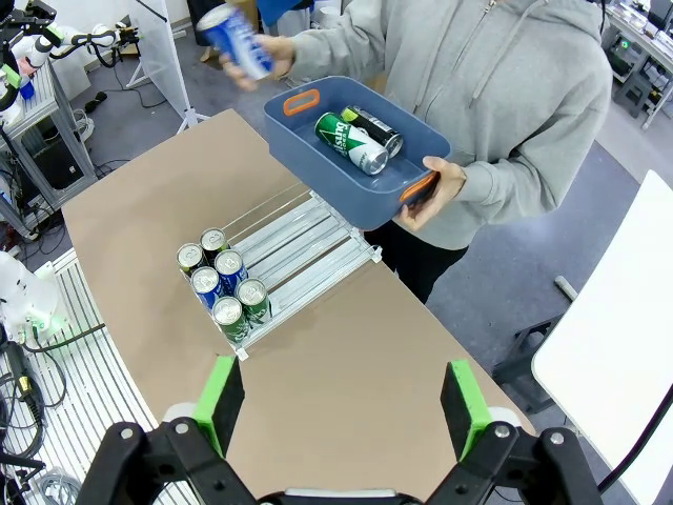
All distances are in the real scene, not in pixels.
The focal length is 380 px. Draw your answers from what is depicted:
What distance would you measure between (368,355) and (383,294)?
14.0 centimetres

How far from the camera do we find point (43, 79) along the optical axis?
1.373m

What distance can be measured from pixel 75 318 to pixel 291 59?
85.8cm

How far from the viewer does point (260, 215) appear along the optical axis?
88.9 cm

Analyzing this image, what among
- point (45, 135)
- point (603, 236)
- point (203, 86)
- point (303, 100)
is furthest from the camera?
point (203, 86)

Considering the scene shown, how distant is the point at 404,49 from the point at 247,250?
0.535m

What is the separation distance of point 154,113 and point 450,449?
2.594 metres

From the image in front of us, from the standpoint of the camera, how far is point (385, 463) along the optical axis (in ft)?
2.125

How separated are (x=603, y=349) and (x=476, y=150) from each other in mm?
622

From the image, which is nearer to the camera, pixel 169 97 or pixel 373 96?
pixel 373 96

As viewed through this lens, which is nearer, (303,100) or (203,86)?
(303,100)

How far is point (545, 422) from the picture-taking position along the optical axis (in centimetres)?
152.3

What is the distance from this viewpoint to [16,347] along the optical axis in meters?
0.765

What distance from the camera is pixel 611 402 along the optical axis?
708mm

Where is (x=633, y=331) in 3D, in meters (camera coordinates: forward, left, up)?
(0.801, -0.827, -0.199)

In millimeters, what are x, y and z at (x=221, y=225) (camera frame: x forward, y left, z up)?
(868, 267, 81)

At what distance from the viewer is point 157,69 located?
204.5 centimetres

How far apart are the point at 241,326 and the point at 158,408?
25.8 cm

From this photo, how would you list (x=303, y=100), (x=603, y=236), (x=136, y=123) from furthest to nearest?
(x=136, y=123) > (x=603, y=236) > (x=303, y=100)

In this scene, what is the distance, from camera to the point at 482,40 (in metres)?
0.504

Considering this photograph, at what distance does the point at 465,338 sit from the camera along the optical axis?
1.734 m

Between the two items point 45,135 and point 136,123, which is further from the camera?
point 136,123

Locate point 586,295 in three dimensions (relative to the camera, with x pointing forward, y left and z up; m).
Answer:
(0.849, -0.669, -0.093)
